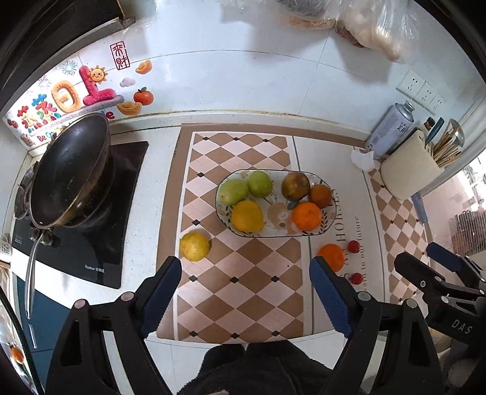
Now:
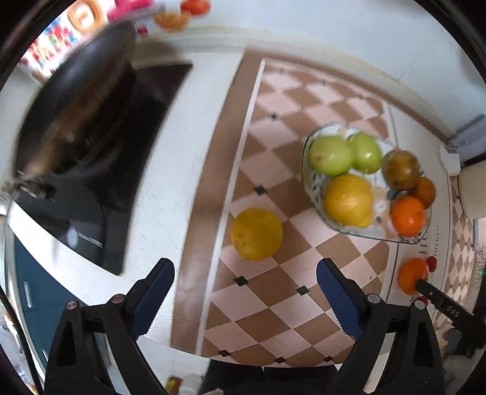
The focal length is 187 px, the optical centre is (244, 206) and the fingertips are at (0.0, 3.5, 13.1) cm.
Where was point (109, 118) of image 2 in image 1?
[102, 188]
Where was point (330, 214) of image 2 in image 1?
[235, 227]
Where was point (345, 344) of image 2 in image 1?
[285, 319]
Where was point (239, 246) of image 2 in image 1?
[184, 254]
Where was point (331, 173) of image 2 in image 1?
[231, 203]
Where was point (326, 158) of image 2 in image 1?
[226, 195]
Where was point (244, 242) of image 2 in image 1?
[185, 250]
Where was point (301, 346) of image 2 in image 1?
[247, 323]
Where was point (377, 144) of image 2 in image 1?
[268, 174]
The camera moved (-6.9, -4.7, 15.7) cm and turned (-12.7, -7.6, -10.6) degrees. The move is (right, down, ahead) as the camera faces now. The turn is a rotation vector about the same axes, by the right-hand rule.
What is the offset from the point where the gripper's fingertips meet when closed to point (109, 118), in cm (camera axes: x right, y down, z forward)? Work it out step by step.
In image 1: (102, 188)
Lens distortion: too large to triangulate
Estimated depth ≈ 18.3 cm
Right of the camera ≈ -18.3 cm
Down from the camera ≈ -12.0 cm
Offset = (right, down, depth) − fingertips = (-18.3, -12.0, 18.3) − (0.0, 3.5, 13.1) = (-18.3, -15.5, 5.2) cm
Between the fingers? no
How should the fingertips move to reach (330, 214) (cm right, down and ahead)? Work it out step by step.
In image 1: (235, 227)
Lens distortion: too large to triangulate
Estimated depth ≈ 19.7 cm
Right of the camera ≈ 9.9 cm
Down from the camera ≈ 0.8 cm
Offset = (right, down, depth) − fingertips = (9.9, 0.8, 19.7) − (0.0, 3.5, 13.1) = (9.9, -2.7, 6.6) cm
Between the fingers? no
